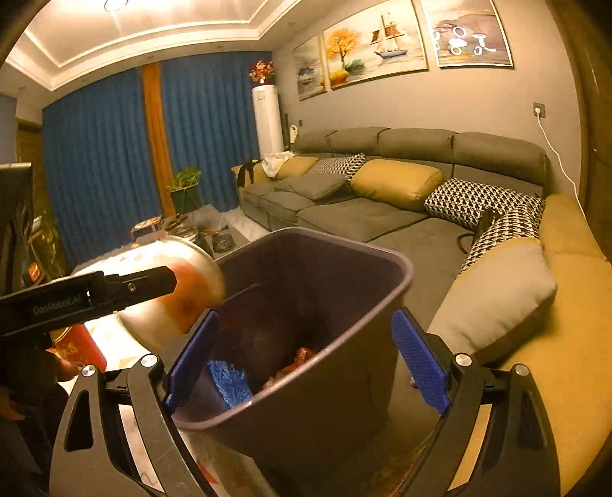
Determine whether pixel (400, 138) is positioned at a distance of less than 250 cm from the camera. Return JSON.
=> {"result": true}
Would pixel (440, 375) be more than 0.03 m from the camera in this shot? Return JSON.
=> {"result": true}
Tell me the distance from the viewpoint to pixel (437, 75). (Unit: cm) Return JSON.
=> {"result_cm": 116.1}
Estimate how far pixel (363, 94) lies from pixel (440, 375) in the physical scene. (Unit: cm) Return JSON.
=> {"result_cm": 237.0}
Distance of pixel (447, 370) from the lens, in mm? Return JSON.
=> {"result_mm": 64}
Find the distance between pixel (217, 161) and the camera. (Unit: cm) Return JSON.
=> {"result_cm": 296.8}
